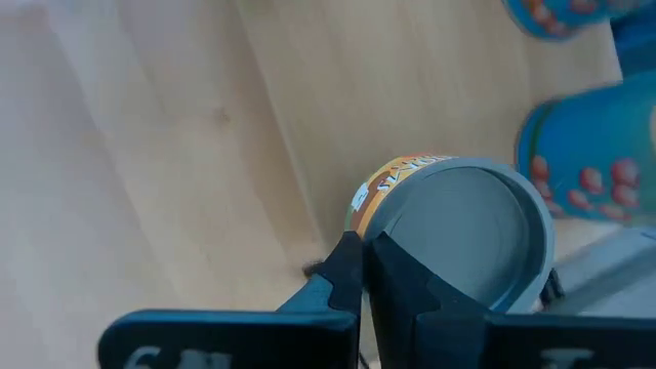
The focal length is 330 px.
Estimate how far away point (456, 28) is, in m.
0.165
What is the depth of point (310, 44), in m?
0.149
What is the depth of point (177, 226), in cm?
27.2
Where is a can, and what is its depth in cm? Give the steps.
Location: (456, 206)
Endpoints: (376, 171), (550, 265)
Span in the image = √((550 - 376)² + (265 - 171)²) = 198 px
Actual span ≈ 7.2 cm
Depth = focal length × actual span / span in the image = 330 × 7.2 / 198 = 12.0 cm
